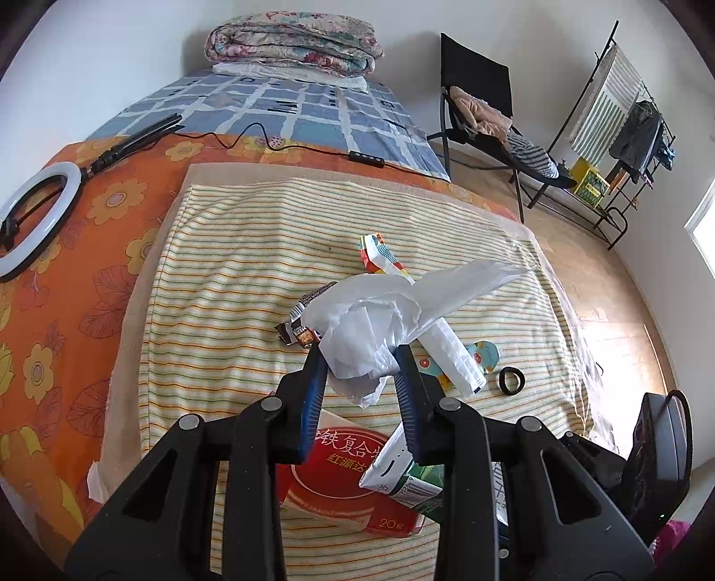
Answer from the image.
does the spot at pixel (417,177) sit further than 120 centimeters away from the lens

no

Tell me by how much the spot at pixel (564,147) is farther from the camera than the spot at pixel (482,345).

Roughly 114 centimeters farther from the camera.

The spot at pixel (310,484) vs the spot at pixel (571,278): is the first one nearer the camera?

yes

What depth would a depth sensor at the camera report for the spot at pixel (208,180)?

It's roughly 31 centimeters from the lens.

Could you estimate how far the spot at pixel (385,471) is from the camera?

I'd estimate 13 centimeters.

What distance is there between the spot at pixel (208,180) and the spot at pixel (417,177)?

Around 39 centimeters, point to point.

